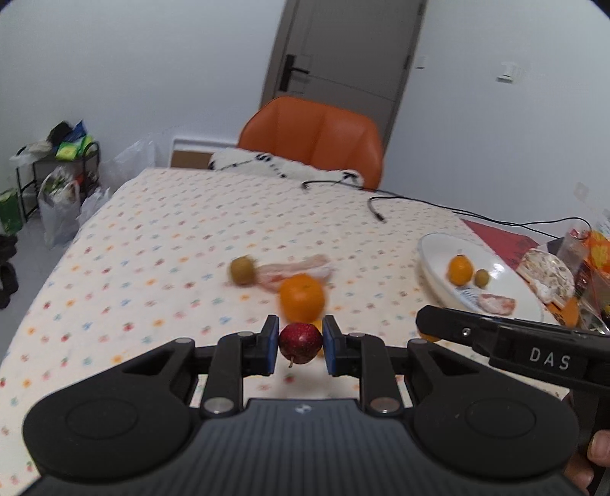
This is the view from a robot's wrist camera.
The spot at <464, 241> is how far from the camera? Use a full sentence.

The distance from the camera to the spot at <464, 241> is 0.392m.

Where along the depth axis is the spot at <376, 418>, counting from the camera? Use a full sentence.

From where the picture was taken, the spot at <376, 418> is about 0.055m away.

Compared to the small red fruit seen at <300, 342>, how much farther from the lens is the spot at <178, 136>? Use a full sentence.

The extra depth of the spot at <178, 136> over the small red fruit seen at <300, 342> is 1.338m.

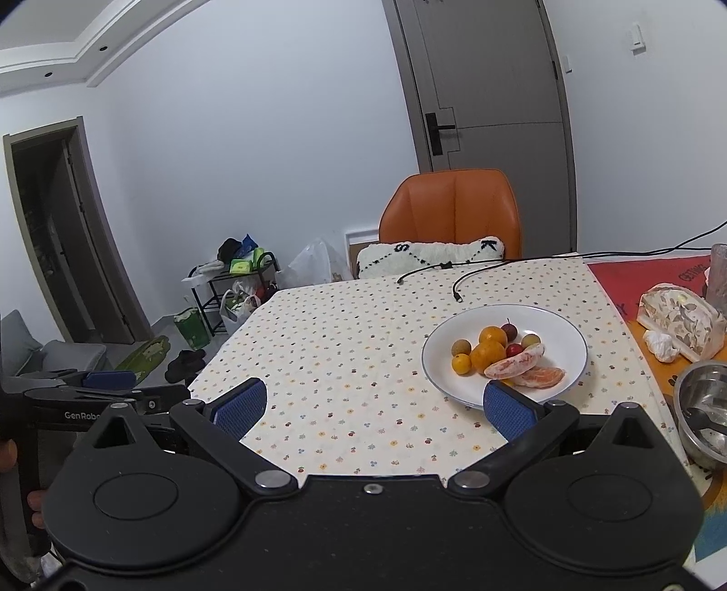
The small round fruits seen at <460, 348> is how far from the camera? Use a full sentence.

The distance from the camera to the small round fruits seen at <460, 348> is 0.420m.

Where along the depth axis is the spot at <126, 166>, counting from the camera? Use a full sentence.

From where the picture was taken, the spot at <126, 166> is about 1.977m away.

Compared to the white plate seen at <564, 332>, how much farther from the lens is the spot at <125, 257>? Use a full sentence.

The extra depth of the spot at <125, 257> over the white plate seen at <564, 332> is 1.841m.

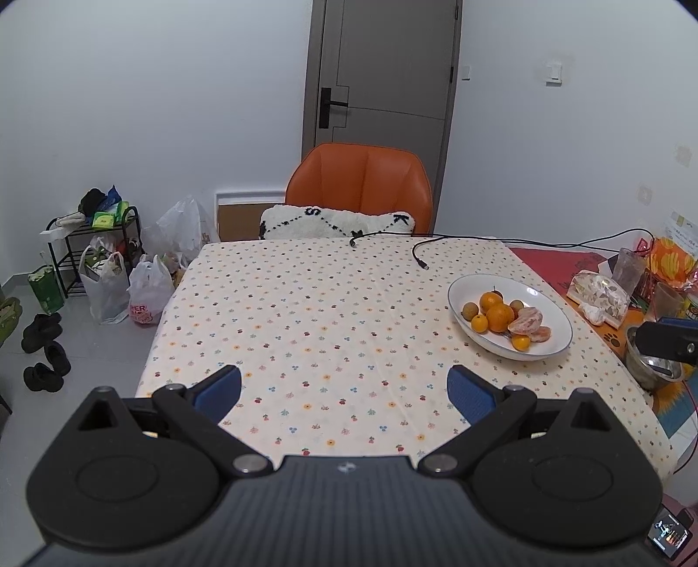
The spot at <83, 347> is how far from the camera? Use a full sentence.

The distance from the camera to the spot at <83, 347> is 1.245m.

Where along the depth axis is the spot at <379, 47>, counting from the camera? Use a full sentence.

From where the picture was taken, the spot at <379, 47> is about 1.407m away.

